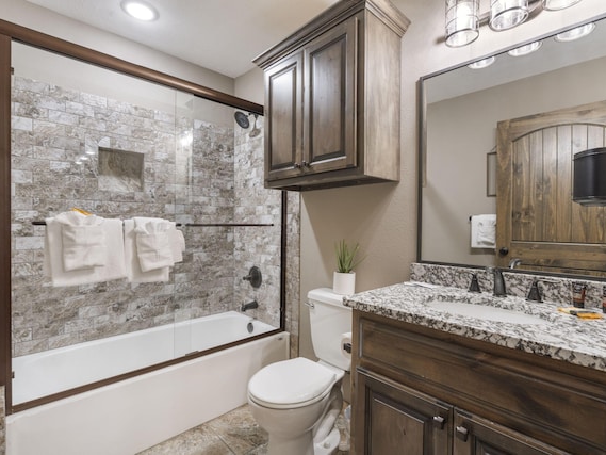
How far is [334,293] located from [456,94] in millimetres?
1240

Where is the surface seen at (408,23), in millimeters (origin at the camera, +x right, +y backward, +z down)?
(560, -1641, -1079)

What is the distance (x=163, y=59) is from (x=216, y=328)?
226 centimetres

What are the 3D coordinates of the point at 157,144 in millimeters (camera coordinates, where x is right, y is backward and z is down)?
(-1224, -2608, -697)

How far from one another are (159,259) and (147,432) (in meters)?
0.96

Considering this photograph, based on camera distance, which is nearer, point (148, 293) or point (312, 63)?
point (312, 63)

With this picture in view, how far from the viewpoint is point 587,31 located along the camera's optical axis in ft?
3.86

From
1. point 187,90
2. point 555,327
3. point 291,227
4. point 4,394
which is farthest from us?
point 291,227

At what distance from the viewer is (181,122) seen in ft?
8.49

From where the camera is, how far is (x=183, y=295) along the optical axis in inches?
106

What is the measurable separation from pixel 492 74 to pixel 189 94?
1.79 metres

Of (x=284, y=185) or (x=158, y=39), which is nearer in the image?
(x=284, y=185)

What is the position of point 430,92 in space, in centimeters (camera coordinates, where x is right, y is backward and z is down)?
(66, -160, -70)

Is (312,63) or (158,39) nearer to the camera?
(312,63)

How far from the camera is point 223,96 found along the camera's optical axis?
217 centimetres

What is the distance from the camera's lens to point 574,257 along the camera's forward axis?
3.93ft

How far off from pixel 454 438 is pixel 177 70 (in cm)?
298

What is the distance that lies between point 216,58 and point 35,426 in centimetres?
266

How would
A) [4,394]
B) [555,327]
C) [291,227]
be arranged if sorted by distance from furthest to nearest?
[291,227], [4,394], [555,327]

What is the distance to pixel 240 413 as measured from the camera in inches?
81.3

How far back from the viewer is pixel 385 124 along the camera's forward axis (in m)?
1.58

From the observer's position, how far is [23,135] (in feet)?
6.79

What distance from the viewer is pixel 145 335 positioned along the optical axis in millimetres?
2481
